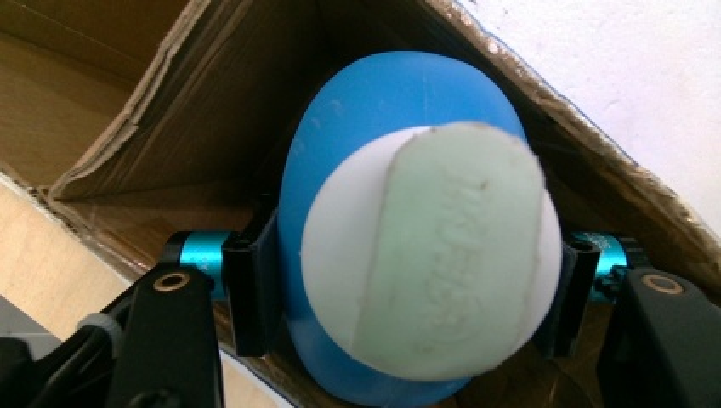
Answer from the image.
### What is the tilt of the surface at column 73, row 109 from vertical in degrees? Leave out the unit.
3

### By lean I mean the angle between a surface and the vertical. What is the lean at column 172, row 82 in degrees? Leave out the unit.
9

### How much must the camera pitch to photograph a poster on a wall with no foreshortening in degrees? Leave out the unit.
80

